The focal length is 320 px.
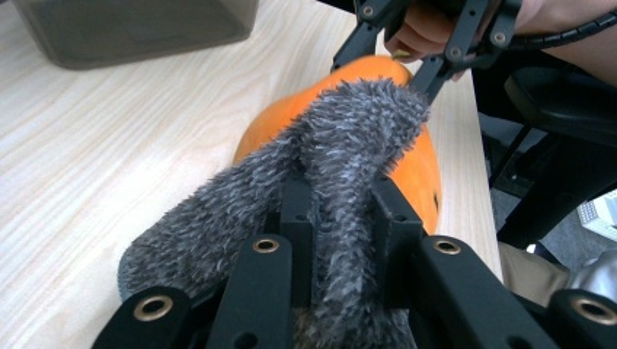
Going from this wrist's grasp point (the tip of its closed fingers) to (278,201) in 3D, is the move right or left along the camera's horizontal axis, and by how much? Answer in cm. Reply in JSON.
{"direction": "left", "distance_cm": 1.9}

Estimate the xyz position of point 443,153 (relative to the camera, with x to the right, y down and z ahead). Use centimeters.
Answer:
(13.1, -2.1, 30.7)

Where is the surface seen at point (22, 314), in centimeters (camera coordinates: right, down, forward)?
(-14.2, 7.0, 15.6)

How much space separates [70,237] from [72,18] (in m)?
0.17

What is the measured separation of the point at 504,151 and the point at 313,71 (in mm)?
1416

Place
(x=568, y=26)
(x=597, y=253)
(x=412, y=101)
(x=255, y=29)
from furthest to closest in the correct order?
(x=597, y=253) > (x=255, y=29) > (x=568, y=26) > (x=412, y=101)

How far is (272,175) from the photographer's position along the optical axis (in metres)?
0.10

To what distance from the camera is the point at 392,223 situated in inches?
2.99

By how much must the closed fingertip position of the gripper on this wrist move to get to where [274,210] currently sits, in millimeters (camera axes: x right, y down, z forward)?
(-20, 4, -15)

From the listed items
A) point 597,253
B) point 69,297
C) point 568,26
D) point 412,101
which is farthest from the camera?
point 597,253

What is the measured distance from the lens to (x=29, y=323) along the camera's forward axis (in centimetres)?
15.4

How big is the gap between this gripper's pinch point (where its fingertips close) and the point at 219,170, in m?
0.14

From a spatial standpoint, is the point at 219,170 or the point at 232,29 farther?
the point at 232,29

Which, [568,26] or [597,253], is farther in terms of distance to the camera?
[597,253]

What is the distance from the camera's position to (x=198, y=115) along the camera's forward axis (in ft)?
0.87

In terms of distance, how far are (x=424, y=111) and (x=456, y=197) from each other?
0.19 metres

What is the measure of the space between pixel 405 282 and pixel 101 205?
196 mm

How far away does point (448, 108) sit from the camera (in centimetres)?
35.9

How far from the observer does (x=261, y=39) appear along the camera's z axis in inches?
14.08

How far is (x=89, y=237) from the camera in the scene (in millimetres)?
185

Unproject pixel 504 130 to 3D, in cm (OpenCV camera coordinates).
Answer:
(89.9, -20.4, 144.3)

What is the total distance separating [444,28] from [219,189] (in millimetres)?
185

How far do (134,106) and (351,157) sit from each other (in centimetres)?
22.7

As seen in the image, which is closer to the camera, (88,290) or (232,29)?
(88,290)

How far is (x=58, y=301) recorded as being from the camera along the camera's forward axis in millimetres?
162

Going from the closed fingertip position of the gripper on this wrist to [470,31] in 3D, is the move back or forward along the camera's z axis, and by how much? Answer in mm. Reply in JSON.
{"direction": "forward", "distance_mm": 40}

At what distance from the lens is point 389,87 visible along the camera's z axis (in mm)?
111
